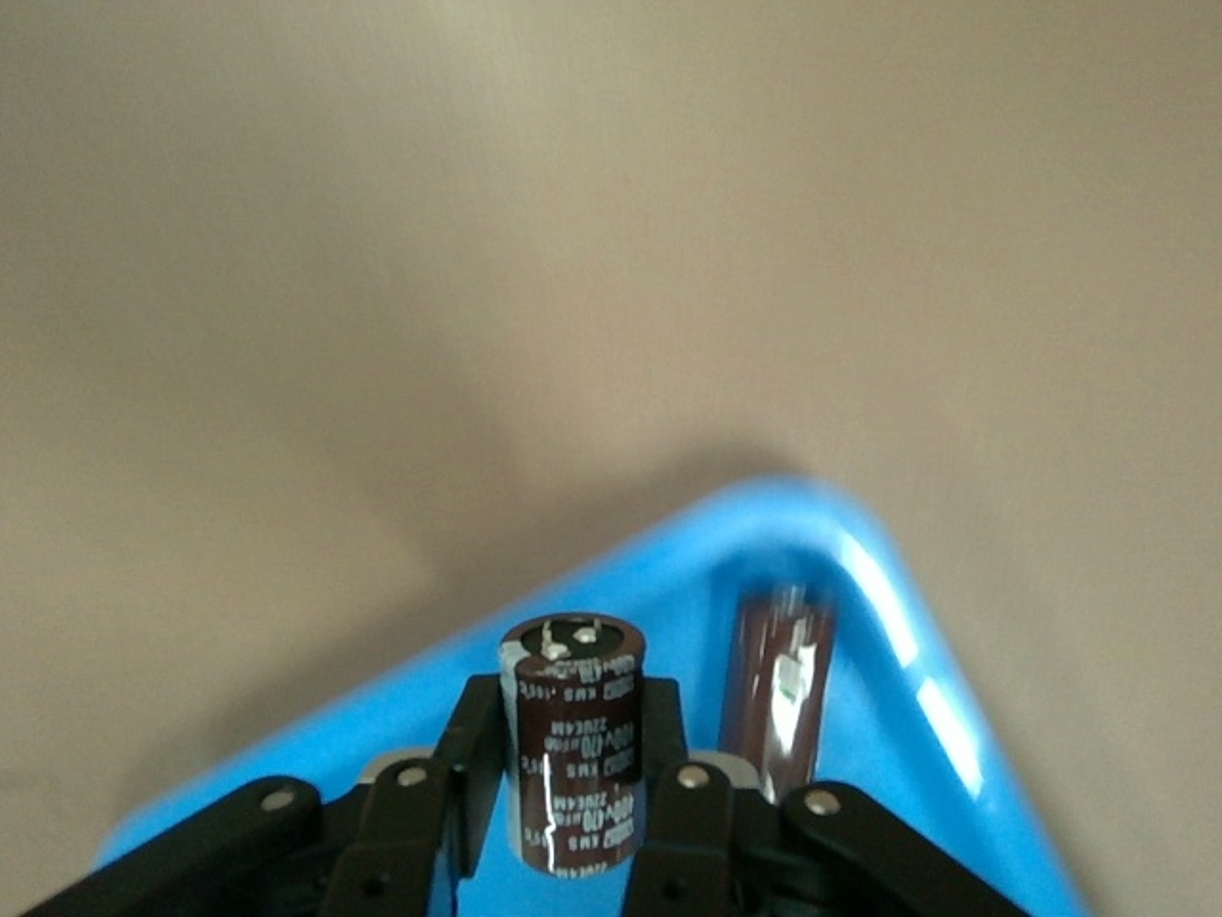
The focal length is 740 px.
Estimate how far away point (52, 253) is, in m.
0.225
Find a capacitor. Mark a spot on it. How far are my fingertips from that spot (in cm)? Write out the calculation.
Where the fingertips would meet: at (570, 746), depth ≈ 16.4 cm
Capacitor: at (569, 667), depth ≈ 13.8 cm
Ahead = object depth − fingertip depth = 13.8 − 16.4 = -2.6 cm
Right of the fingertips ≈ 0.2 cm
Down from the fingertips ≈ -2.5 cm
Total distance = √(ahead² + right² + down²) = √((-2.6)² + 0.2² + (-2.5)²) = 3.6 cm
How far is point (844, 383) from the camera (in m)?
0.229
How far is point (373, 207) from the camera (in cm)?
22.4
